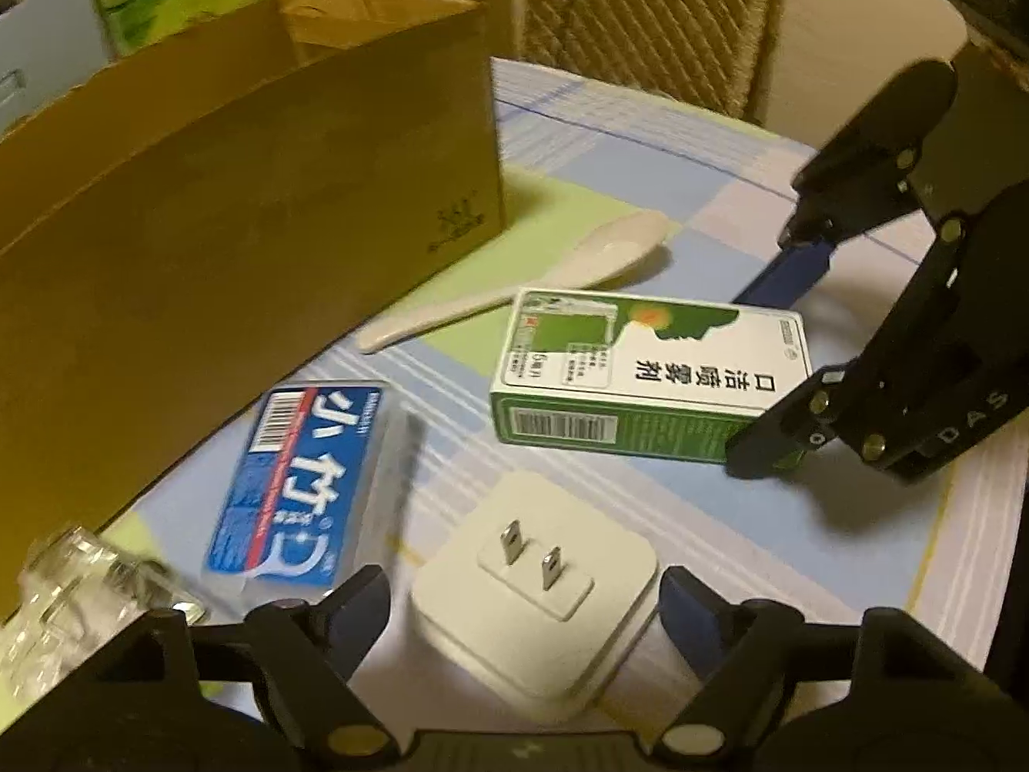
**Question:** A puck slides from the blue floss case located at [297, 488] horizontally toward the left border of the image. Will it go over the image's central vertical line?
**Answer:** no

**Question:** If the cardboard box located at [208, 252] were slid sideways to the farther side edge of the photo, which edge would it reach, left or right?
**Answer:** right

